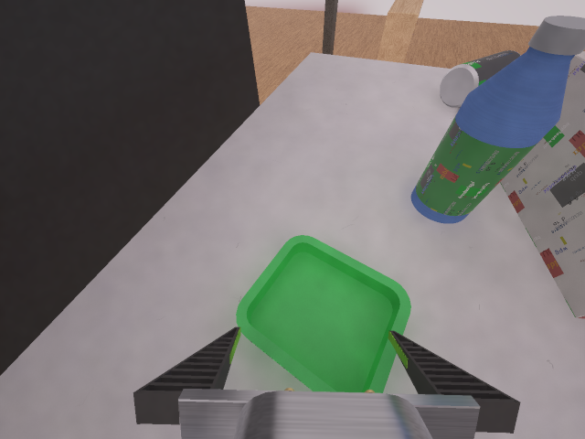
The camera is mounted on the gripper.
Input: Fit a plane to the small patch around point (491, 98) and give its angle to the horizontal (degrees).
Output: 60
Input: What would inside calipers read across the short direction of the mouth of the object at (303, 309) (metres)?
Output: 0.089
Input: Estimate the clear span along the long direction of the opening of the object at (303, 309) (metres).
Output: 0.105
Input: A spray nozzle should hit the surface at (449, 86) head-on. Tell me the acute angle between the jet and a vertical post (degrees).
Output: 90
